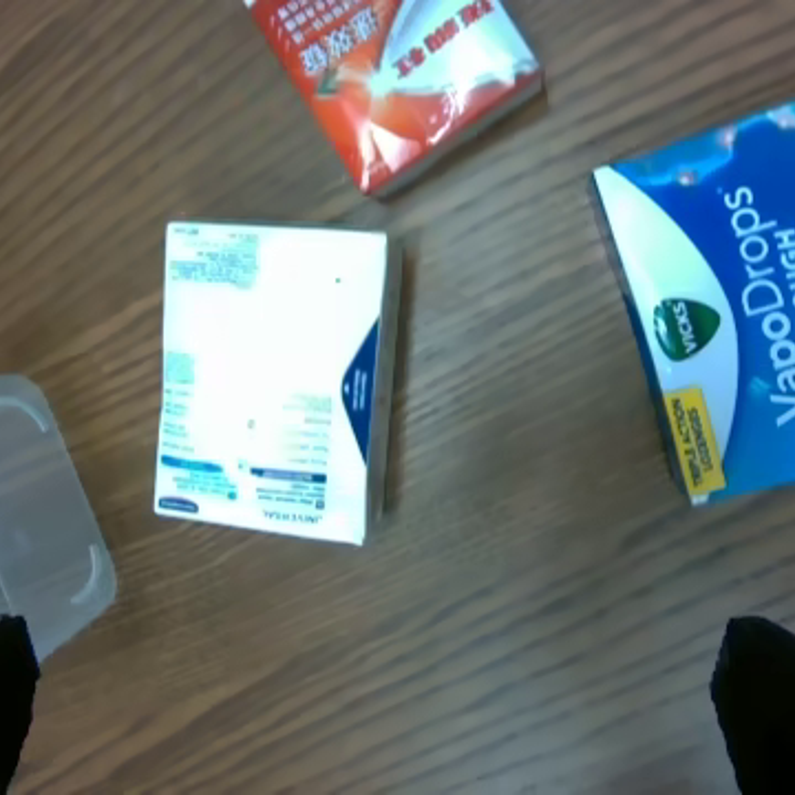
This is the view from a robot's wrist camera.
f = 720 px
Only counting the approach direction, the box at 776,288 is forward of the fingertip plane by 13.9 cm.
Along the tool axis, the red packet sits beyond the tool tip by 18.5 cm.
To be in line with the red packet, the fingertips should slide 1.4 cm to the right.
With respect to the fingers, the box at 776,288 is located on the right.
Judging by the wrist camera, the tool tip reaches alignment with the box at 776,288 by moving up.
